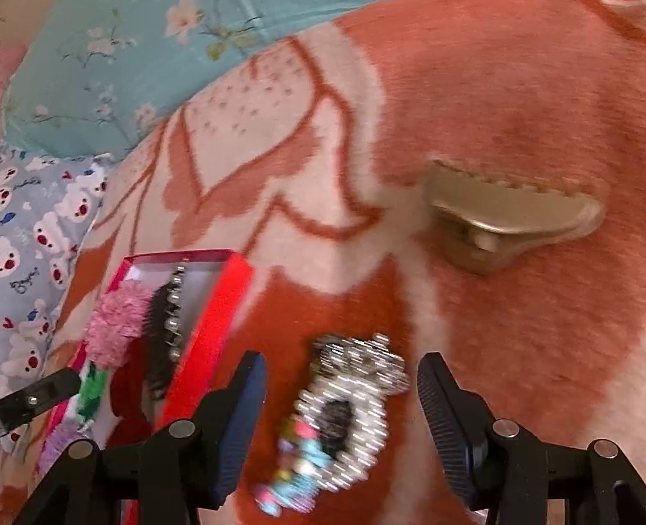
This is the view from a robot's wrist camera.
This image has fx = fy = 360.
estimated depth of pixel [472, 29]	271 millimeters
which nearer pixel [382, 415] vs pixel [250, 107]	pixel [382, 415]
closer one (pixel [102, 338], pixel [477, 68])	pixel [477, 68]
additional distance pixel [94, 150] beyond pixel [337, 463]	397 millimeters
